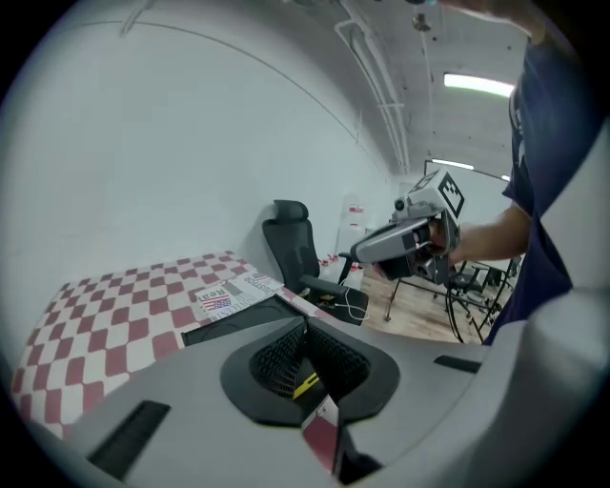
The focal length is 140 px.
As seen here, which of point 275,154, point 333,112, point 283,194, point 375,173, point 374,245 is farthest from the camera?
point 375,173

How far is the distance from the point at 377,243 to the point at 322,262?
1421 mm

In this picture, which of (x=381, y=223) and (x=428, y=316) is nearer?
(x=428, y=316)

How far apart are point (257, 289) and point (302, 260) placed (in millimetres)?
677

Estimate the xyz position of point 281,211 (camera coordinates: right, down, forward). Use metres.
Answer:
(-0.159, -0.227, 0.968)

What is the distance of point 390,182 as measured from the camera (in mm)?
3782

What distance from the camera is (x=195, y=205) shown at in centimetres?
64.9

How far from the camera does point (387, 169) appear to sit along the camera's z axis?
3.337 m

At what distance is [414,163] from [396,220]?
5136mm

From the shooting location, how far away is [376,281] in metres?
2.226

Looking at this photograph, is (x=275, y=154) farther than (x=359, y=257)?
Yes

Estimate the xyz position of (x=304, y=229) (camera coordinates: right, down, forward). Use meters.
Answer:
(-0.002, -0.124, 1.196)

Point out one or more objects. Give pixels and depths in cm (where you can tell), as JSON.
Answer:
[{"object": "printed paper", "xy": [226, 294], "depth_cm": 39.6}, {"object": "black chair", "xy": [292, 250], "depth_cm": 104.3}, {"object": "red-and-white checked cloth", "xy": [114, 324]}, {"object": "black box", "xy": [228, 324], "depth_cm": 25.5}, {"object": "dark blue shirt", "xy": [559, 143]}]

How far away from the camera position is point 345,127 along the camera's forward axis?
1499 millimetres

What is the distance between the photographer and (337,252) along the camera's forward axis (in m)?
1.990

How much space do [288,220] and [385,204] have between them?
3757 mm

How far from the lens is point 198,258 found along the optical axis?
67.8 cm

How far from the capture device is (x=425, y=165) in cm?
108.8
